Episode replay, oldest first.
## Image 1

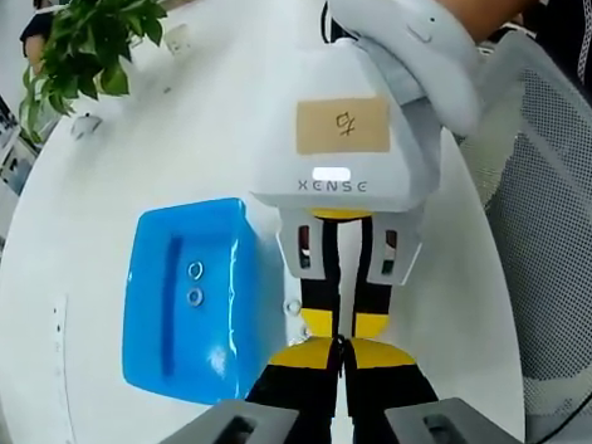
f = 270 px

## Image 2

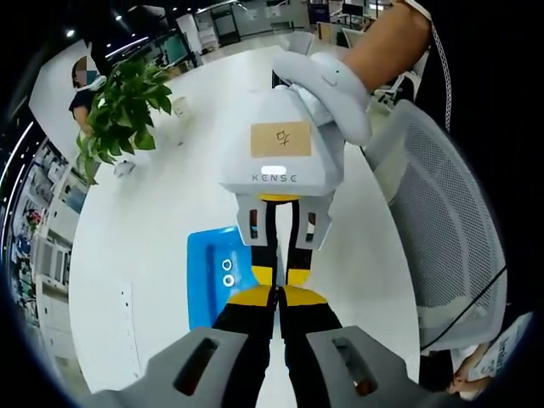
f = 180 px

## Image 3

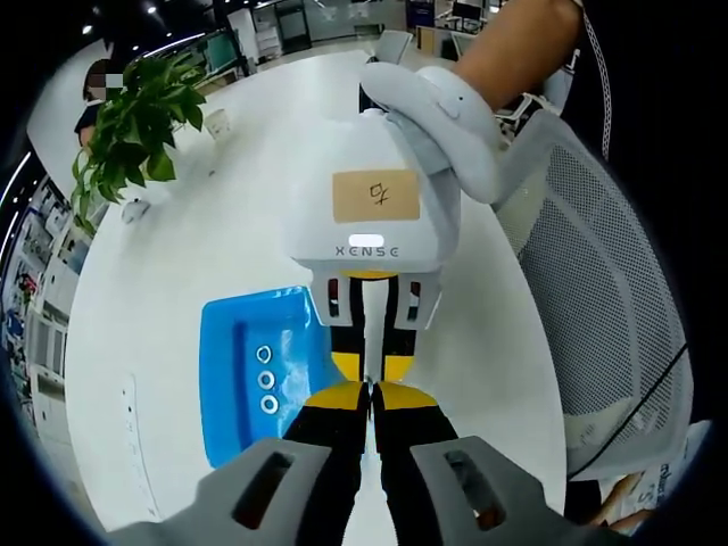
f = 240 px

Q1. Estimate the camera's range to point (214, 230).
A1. 321 millimeters.

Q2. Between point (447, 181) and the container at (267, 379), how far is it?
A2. 233 millimeters.

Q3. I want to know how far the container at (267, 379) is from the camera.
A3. 212 millimeters.

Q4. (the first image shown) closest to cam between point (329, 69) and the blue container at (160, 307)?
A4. Point (329, 69).

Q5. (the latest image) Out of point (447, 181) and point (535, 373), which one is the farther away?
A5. Point (535, 373).

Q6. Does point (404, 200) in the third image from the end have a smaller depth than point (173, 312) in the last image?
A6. Yes.

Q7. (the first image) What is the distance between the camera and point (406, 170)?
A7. 65 millimeters.

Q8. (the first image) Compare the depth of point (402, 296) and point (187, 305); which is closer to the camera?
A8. Point (402, 296).

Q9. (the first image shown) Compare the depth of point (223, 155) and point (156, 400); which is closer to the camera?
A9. Point (156, 400).

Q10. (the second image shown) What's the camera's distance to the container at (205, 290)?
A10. 258 millimeters.

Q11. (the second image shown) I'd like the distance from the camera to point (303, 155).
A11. 71 millimeters.

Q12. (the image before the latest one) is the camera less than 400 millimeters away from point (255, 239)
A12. Yes.

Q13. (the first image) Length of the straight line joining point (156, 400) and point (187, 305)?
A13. 117 millimeters.

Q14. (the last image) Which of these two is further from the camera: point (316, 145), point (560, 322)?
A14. Point (560, 322).

